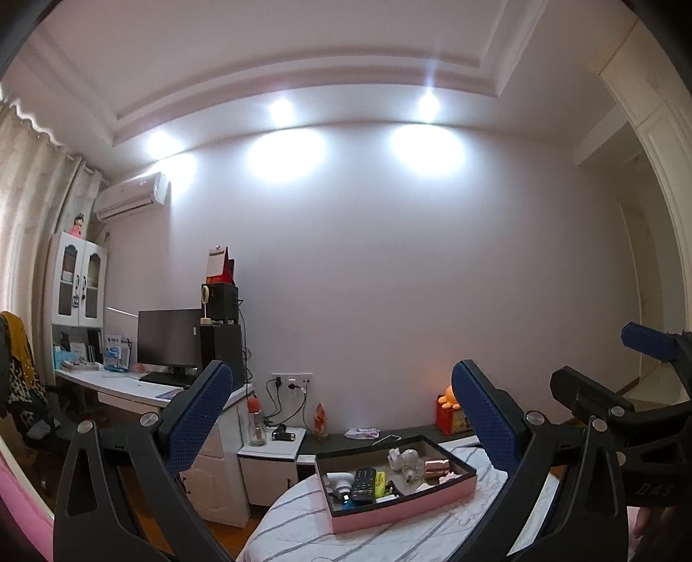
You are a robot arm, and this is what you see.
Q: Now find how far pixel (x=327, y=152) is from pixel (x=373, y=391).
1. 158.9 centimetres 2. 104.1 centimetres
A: 1
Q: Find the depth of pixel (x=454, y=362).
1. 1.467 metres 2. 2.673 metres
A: 1
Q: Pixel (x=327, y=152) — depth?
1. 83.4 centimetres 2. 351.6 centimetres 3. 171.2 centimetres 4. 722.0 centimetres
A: 3
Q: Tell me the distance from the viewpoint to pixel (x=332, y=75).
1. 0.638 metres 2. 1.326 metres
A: 2
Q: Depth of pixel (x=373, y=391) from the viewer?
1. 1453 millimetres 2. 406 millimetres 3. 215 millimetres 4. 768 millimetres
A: 1
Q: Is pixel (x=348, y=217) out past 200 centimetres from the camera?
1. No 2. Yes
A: 1
